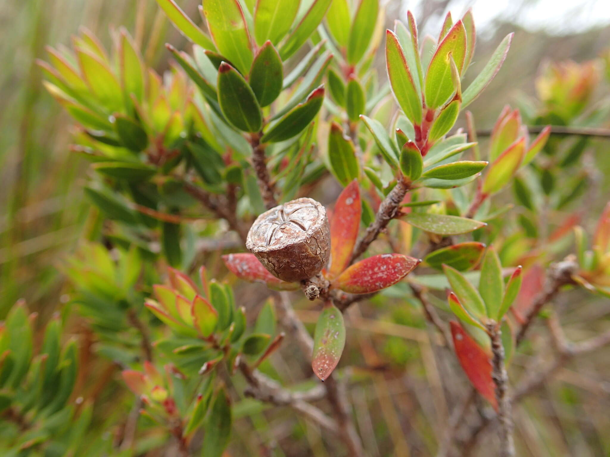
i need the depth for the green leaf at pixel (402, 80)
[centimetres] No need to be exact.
8 cm.
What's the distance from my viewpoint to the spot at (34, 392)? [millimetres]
135 mm.
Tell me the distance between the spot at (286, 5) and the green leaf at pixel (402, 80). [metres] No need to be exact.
0.03 m.
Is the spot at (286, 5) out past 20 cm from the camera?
No.
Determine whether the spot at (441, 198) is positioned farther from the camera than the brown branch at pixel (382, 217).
Yes.
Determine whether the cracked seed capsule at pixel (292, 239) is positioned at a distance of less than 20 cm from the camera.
Yes.
